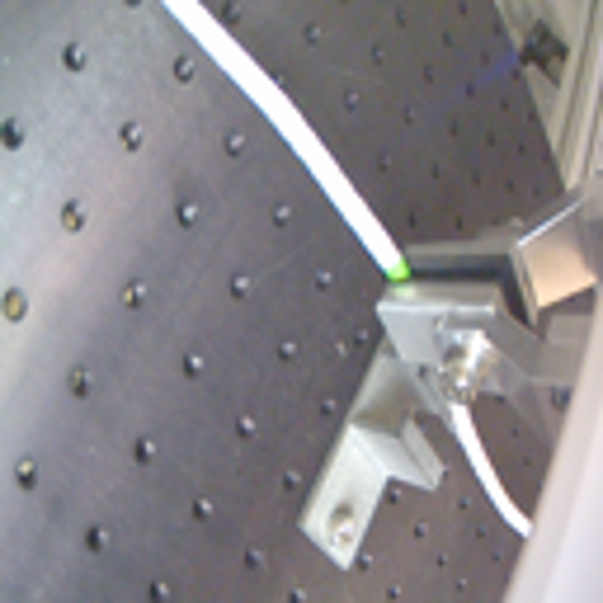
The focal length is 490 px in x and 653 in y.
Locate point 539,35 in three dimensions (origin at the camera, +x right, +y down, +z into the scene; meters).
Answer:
(0.375, -0.309, 0.669)

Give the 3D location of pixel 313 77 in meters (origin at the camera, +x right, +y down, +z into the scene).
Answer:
(0.006, -0.060, 0.171)

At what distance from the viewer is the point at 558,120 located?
0.475m

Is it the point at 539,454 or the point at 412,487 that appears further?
the point at 539,454

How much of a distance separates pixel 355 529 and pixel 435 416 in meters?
0.058

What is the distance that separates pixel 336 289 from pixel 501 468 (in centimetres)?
13.6

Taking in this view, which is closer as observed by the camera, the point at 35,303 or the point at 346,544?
the point at 35,303

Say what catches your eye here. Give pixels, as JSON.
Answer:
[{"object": "cable", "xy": [327, 171]}]

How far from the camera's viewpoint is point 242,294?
0.155 meters

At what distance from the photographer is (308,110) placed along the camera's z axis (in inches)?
6.68

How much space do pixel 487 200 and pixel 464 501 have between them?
0.374ft

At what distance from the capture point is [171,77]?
0.456 ft

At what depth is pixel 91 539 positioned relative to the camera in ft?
0.419

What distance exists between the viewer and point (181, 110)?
5.56 inches

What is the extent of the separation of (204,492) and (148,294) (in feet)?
0.158

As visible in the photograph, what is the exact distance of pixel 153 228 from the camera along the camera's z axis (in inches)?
5.36

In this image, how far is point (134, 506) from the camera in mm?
131

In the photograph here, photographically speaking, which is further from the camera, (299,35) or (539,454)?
(539,454)
